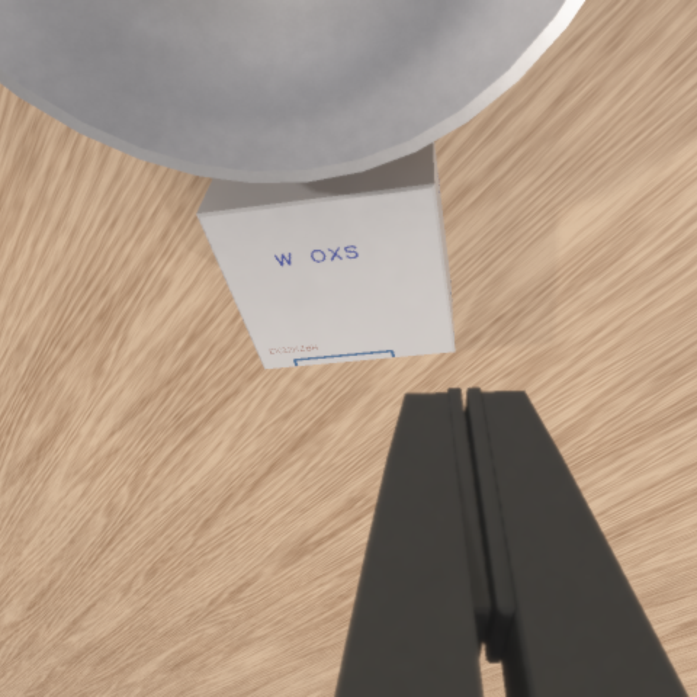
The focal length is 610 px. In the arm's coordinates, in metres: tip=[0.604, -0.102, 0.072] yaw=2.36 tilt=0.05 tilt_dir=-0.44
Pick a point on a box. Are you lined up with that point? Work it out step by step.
Box: at (337, 263)
Spot straight below the gripper: (439, 92)
Error right in the image: about -0.028 m
Error up in the image: about -0.034 m
Image right, in the arm's axes = (cos(yaw), sin(yaw)) = (cos(2.36), sin(2.36)) = (-0.710, 0.704)
Image up, in the arm's axes = (-sin(yaw), cos(yaw)) = (-0.704, -0.710)
Move = error right * image right + error up * image up = -0.028 * (-0.710, 0.704) + (-0.034) * (-0.704, -0.710) = (0.044, 0.004) m
New position = tip + move = (0.604, -0.102) + (0.044, 0.004) = (0.648, -0.098) m
Distance to move = sqrt(0.044^2 + 0.004^2) = 0.044 m
Lined up (within 0.02 m)? 0.044 >= 0.02, so no
